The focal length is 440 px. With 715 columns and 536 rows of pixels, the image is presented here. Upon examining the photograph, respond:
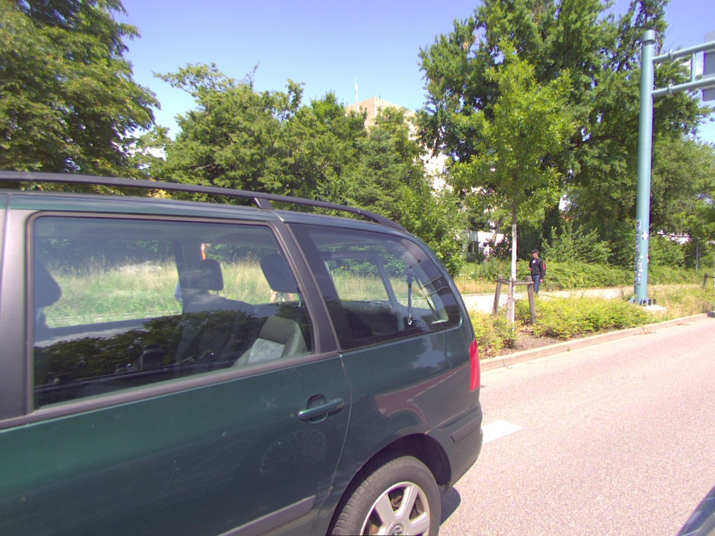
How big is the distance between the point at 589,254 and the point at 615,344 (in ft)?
54.7

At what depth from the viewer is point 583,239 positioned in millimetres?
25319

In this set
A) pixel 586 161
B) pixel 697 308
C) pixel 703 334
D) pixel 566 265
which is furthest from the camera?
pixel 586 161

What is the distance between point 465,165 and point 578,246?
710 inches

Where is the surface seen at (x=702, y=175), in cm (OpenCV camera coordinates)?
(2859, -735, 3551)

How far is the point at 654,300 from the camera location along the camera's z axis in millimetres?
12183

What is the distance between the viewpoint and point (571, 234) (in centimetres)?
2349

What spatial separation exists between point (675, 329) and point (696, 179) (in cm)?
2902

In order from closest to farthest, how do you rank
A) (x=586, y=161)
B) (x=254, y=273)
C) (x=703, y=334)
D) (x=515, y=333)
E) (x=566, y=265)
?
(x=254, y=273)
(x=515, y=333)
(x=703, y=334)
(x=566, y=265)
(x=586, y=161)

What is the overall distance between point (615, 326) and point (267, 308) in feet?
29.8

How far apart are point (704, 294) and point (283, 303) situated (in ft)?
53.4

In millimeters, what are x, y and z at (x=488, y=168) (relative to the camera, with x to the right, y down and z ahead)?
(2499, -1834, 8341)

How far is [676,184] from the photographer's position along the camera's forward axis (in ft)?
106

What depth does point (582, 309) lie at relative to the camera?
9.05 meters

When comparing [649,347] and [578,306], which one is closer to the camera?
[649,347]

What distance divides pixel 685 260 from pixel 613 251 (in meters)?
12.8

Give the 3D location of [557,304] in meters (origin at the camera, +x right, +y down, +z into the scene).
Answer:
(4.33, 0.76, 9.41)

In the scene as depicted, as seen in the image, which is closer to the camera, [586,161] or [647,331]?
[647,331]

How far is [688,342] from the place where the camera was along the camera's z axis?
27.6ft

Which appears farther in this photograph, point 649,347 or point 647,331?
point 647,331

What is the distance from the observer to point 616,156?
22.4m

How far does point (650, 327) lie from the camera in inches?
394

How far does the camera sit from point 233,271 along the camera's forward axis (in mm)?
1623
